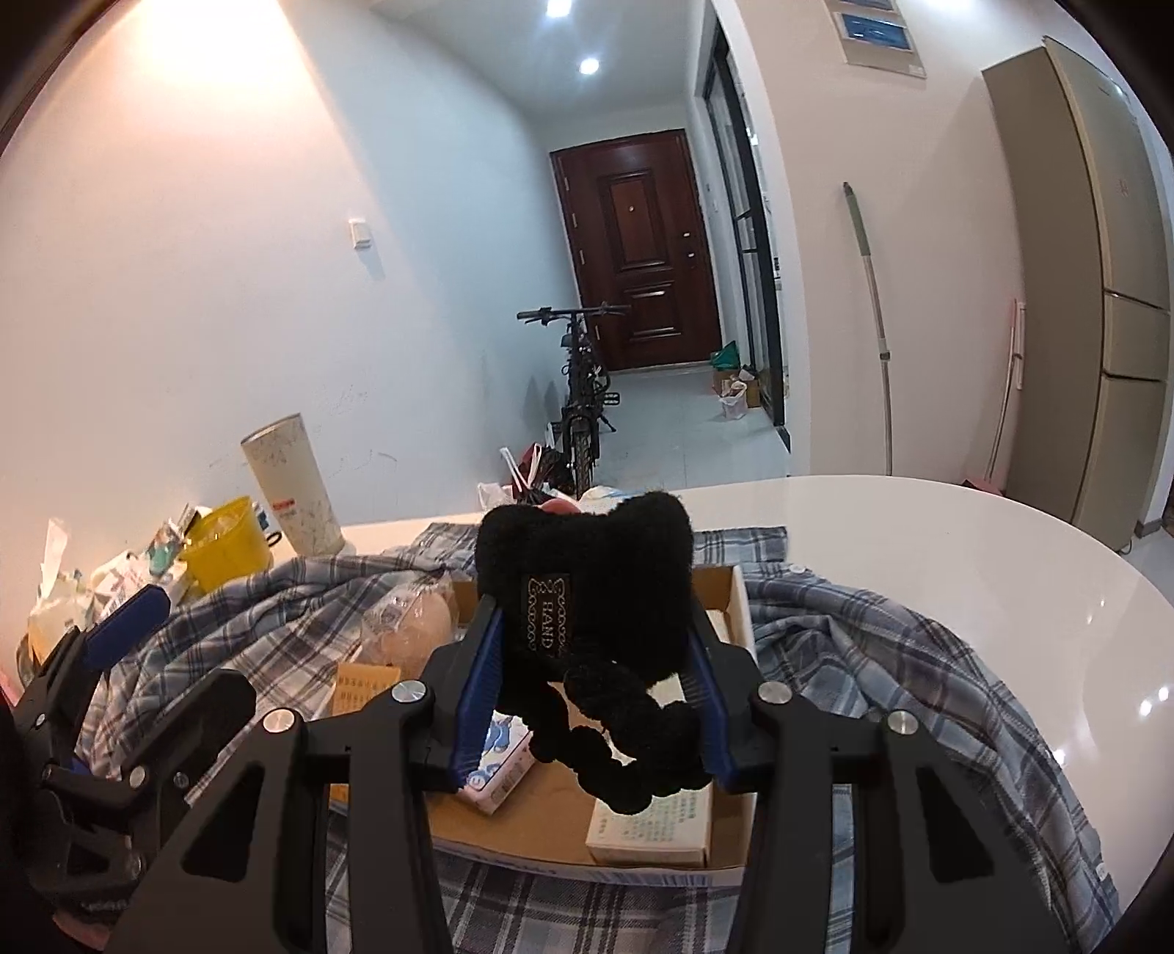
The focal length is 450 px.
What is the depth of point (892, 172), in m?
0.893
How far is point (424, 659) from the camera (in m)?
0.239
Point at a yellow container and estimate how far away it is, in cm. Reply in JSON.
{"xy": [226, 548], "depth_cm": 39.7}
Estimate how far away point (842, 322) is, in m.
1.163
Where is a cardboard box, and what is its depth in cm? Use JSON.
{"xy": [536, 833], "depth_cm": 17.3}
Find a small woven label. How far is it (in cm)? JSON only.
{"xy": [544, 594], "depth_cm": 11.4}
